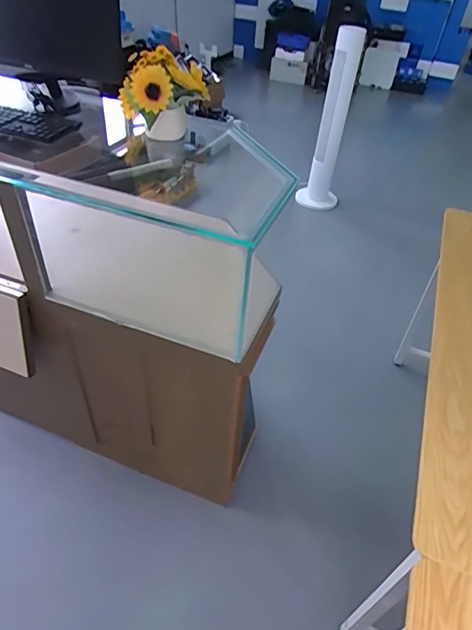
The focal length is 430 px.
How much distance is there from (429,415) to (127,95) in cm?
97.5

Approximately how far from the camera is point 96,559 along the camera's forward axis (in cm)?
137.9

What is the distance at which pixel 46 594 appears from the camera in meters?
1.34

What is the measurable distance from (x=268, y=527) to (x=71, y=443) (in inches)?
28.07

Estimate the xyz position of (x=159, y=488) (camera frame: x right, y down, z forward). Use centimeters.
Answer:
(-24.7, 55.9, 139.4)

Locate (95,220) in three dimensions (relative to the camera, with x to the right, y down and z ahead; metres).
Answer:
(-0.418, -0.281, 1.293)

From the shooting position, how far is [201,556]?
1.32m

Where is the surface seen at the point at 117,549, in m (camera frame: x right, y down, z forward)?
(-0.378, 0.746, 1.380)

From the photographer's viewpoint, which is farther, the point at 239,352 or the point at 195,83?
the point at 195,83

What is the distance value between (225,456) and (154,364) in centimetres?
37.1

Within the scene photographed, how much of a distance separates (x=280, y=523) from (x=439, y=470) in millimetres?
766

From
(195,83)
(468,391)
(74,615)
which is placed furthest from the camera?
(74,615)

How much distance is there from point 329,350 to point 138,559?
1.49m

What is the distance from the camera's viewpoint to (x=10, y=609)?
132.5 cm

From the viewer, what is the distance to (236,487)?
4.729ft

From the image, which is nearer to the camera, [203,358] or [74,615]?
[203,358]

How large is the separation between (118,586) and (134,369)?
2.412ft

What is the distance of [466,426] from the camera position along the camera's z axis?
806 mm

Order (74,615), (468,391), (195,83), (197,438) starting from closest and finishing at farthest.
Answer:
(468,391), (195,83), (197,438), (74,615)

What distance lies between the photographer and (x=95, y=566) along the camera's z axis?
4.499ft

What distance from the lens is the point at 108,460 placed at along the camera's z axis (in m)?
1.45

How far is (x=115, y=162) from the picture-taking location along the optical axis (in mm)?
2532
